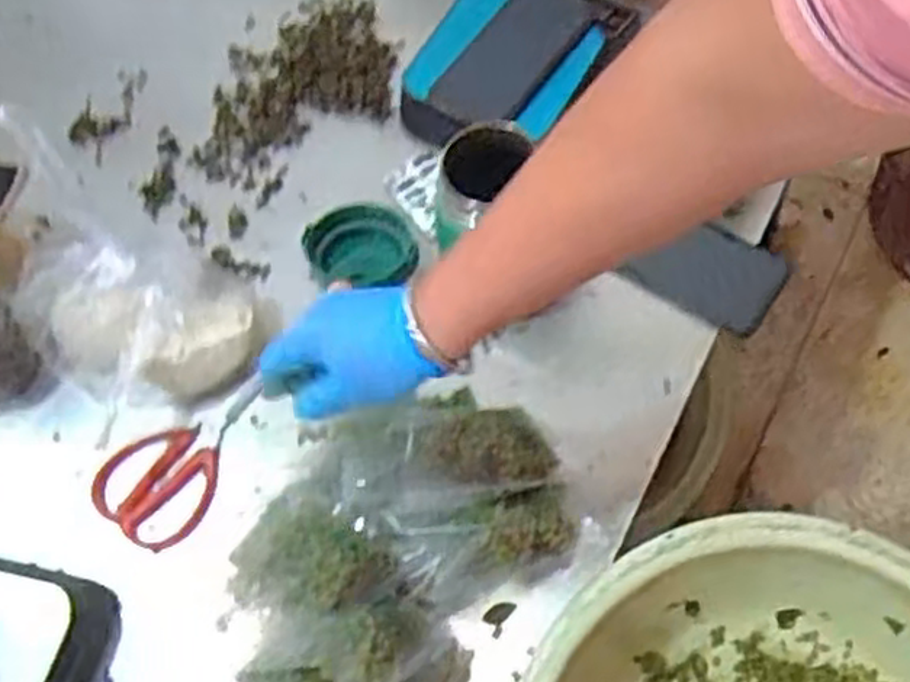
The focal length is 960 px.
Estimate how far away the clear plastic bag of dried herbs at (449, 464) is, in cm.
69.3
